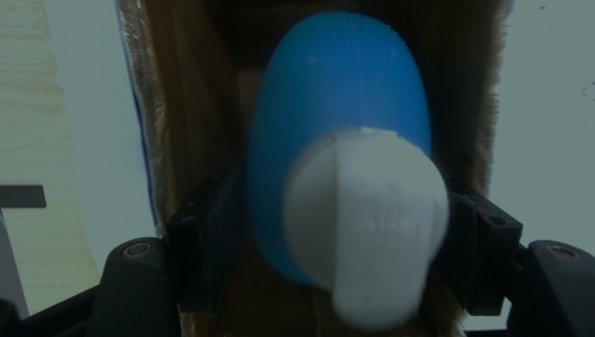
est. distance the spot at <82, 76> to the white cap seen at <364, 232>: 274 mm.
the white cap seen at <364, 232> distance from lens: 57 mm.
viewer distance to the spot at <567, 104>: 251 mm.
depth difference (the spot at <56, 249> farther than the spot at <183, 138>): 186 mm.
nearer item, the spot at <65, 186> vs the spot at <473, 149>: The spot at <473, 149>.
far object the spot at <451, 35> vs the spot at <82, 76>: The spot at <82, 76>.
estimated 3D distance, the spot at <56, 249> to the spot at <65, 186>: 65 mm.
